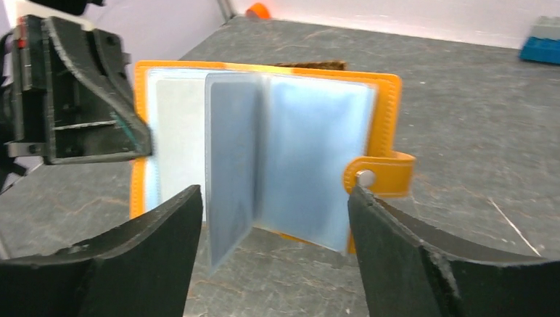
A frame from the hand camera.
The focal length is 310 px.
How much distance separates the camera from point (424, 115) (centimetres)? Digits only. 44.4
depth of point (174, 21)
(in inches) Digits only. 31.6
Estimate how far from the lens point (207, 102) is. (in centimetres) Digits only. 14.8
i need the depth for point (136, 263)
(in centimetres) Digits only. 7.9
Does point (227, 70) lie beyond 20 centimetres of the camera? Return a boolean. False
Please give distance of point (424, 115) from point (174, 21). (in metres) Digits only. 0.667
